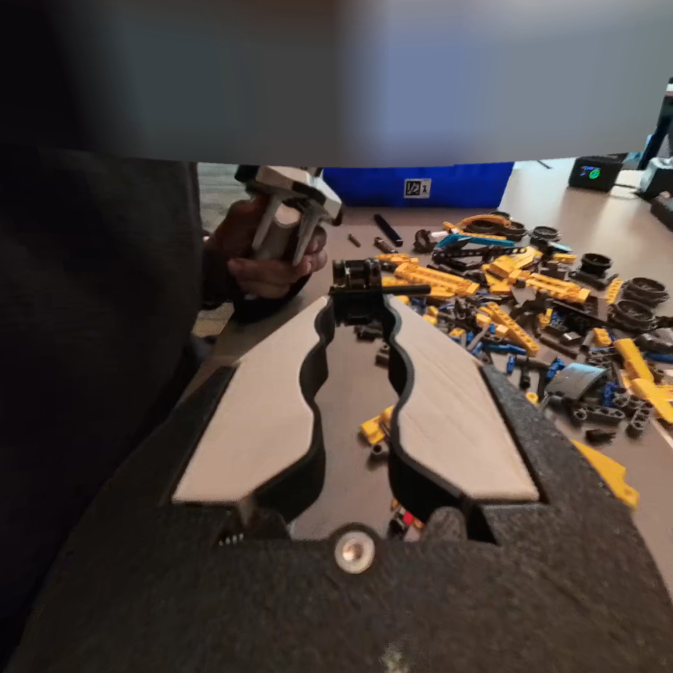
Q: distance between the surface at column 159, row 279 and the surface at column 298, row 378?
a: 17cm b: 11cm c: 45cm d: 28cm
a
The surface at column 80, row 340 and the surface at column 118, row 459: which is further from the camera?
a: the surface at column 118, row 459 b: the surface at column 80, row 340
a
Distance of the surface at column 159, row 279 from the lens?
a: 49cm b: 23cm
b
